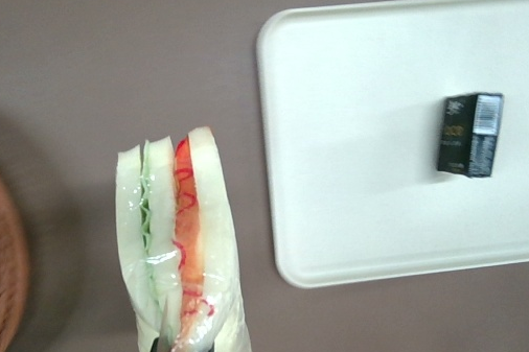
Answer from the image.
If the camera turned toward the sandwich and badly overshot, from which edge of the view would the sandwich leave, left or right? right
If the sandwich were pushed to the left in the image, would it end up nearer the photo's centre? no
